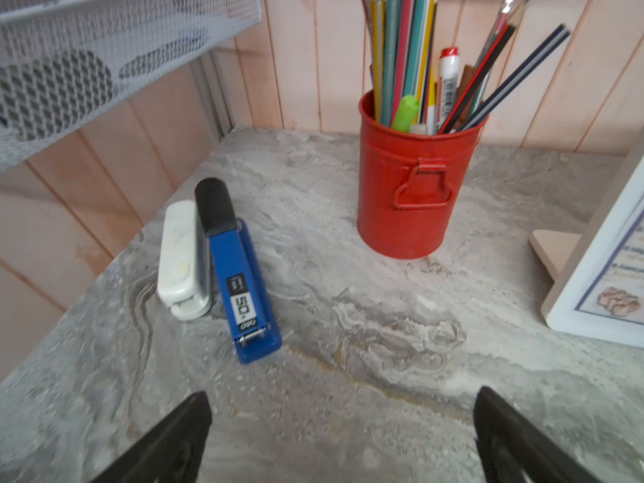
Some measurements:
The distance of the blue stapler at column 239, row 272 from the white stapler at column 178, row 260 is about 0.06 meters.
Measured from the camera, the white stapler at column 178, row 260 is 0.22 meters away.
In this image, the depth of point column 419, row 229 is roughly 0.23 meters.
In camera coordinates, the blue stapler at column 239, row 272 has a depth of 0.20 meters.
Taking point column 159, row 336 as the reference, point column 252, row 192 is farther away by 0.11 meters.
Measured point to point, point column 159, row 336 and point column 252, row 192 are 0.18 meters apart.
